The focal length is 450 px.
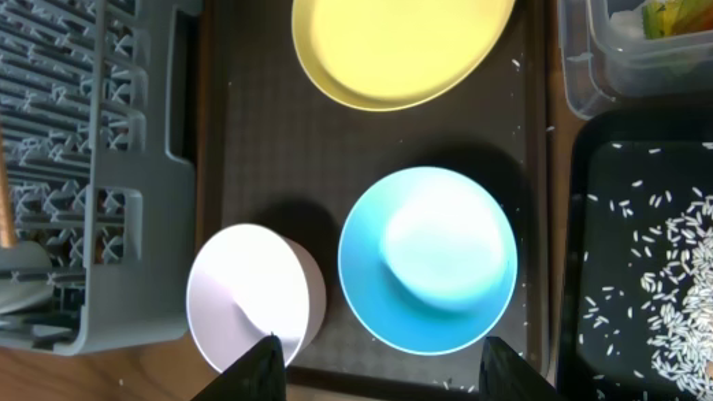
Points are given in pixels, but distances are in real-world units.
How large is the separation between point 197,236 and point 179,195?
4.2 centimetres

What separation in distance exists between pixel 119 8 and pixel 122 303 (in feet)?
0.823

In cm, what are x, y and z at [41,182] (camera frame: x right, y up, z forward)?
(-36.7, 2.1, 53.2)

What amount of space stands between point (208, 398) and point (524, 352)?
26.9cm

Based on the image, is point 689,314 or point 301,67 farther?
point 301,67

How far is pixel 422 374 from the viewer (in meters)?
0.323

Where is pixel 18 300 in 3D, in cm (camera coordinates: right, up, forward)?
(-35.0, -10.4, 47.0)

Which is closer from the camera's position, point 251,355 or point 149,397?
point 251,355

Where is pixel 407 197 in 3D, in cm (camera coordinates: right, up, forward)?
(3.7, 0.2, 31.9)

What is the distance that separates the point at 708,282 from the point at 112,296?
42.1cm

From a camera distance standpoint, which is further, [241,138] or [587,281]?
[241,138]

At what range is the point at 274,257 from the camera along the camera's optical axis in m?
0.374

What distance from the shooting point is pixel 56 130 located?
53.1 centimetres

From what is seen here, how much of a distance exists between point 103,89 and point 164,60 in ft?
0.241

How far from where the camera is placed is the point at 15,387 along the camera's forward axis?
54.7 centimetres

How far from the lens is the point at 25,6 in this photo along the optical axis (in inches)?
18.60

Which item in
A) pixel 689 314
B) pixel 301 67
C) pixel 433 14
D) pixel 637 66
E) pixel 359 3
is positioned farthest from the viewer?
pixel 301 67

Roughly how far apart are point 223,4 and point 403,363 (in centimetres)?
37.5

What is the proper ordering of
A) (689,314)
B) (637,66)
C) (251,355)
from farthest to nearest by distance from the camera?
(689,314)
(637,66)
(251,355)

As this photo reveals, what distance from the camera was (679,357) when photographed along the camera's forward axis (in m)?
0.252

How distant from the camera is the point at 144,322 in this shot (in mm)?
389

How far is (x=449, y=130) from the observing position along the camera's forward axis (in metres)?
0.332

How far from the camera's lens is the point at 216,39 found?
447mm
